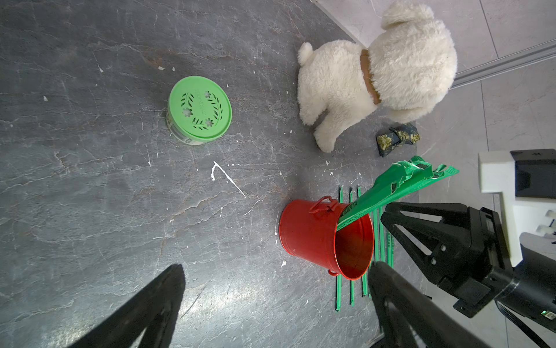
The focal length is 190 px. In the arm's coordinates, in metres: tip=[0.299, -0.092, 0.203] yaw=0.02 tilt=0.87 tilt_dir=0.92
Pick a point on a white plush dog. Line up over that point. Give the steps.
White plush dog: at (402, 75)
Going straight down, the gripper lands at: (189, 231)
Gap right in the image ≈ 0.225 m
Gap up in the image ≈ 0.195 m
Image right, in the arm's axes = (cos(yaw), sin(yaw)) = (cos(0.02), sin(0.02)) = (1.000, 0.020)
Image up, in the arm's axes = (-sin(yaw), cos(yaw)) = (-0.020, 1.000)
Move = gap right * image right + gap up * image up = 0.225 * (1.000, 0.020) + 0.195 * (-0.020, 1.000) = (0.221, 0.200) m
Goal = tip + move = (0.299, -0.092) + (0.221, 0.200) = (0.520, 0.108) m
Distance to move = sqrt(0.221^2 + 0.200^2) = 0.298 m
Lined up before moving (within 0.02 m)? 0.298 >= 0.02, so no
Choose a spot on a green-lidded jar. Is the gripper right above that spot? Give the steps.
Green-lidded jar: at (199, 108)
Going straight down, the gripper lands at: (189, 231)
Gap right in the image ≈ -0.009 m (measured parallel to the ground, though from here the point appears right of the landing spot)
Gap up in the image ≈ 0.129 m
Image right, in the arm's axes = (cos(yaw), sin(yaw)) = (cos(0.02), sin(0.02)) = (1.000, 0.020)
Image up, in the arm's axes = (-sin(yaw), cos(yaw)) = (-0.020, 1.000)
Move = gap right * image right + gap up * image up = -0.009 * (1.000, 0.020) + 0.129 * (-0.020, 1.000) = (-0.012, 0.129) m
Goal = tip + move = (0.299, -0.092) + (-0.012, 0.129) = (0.287, 0.037) m
Distance to move = sqrt((-0.012)^2 + 0.129^2) = 0.130 m
Lined up (within 0.02 m)? 0.130 >= 0.02, so no
